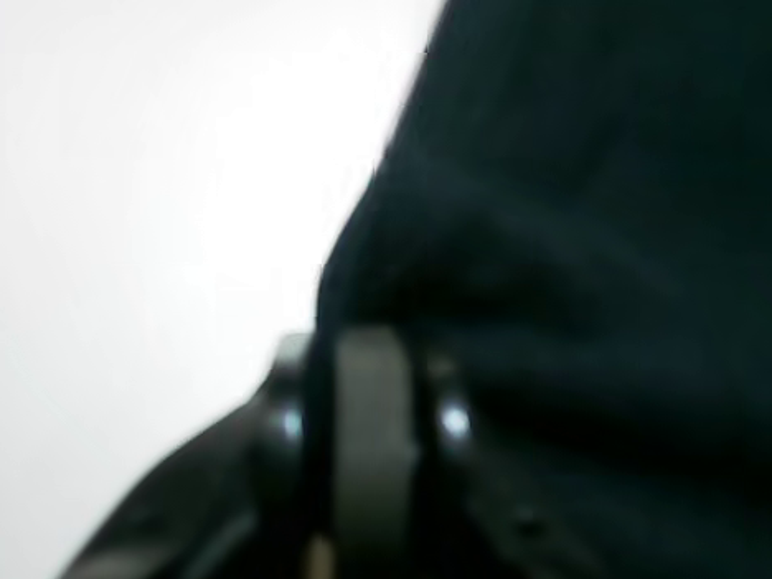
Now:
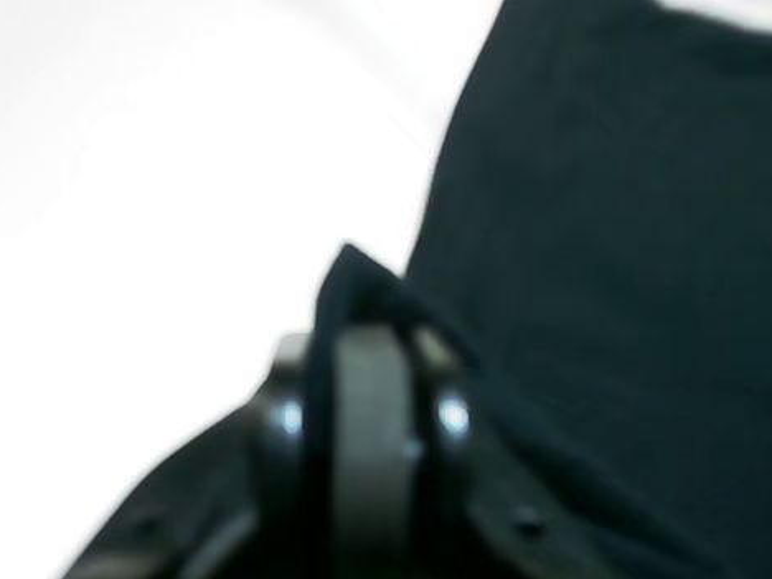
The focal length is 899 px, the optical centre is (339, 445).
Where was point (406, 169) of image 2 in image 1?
out of view
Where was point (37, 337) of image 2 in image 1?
out of view
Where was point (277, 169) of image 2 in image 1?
out of view
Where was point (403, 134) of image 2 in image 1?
out of view
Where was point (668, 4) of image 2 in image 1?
out of view
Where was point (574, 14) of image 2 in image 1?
out of view
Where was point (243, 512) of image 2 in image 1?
on the gripper
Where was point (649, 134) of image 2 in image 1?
out of view
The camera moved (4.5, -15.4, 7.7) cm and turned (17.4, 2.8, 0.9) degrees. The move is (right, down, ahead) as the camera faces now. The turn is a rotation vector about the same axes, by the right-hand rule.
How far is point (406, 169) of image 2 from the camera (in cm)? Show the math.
In image 1: out of view, so can't triangulate
Depth by eye ≈ 33.0 cm
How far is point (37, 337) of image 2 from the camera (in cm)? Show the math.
In image 1: out of view, so can't triangulate
Depth by eye ≈ 26.1 cm
